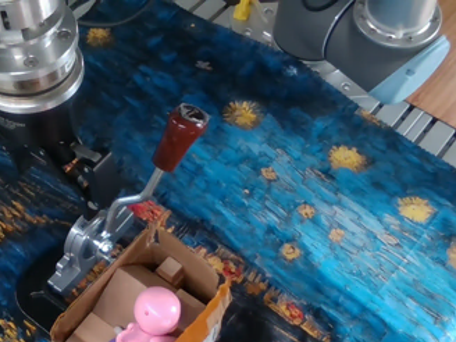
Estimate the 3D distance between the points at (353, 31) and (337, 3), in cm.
5.8
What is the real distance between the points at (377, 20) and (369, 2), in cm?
2.5
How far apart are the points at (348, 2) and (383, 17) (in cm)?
9.8
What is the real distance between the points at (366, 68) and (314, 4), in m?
0.119
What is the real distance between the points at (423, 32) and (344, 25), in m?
0.113
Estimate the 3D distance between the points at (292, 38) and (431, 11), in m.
0.229
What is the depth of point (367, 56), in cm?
86.7
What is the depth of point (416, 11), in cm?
78.6
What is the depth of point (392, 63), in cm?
85.6
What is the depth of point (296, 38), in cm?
96.6
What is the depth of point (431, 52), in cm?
84.2
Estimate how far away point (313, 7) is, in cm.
91.1
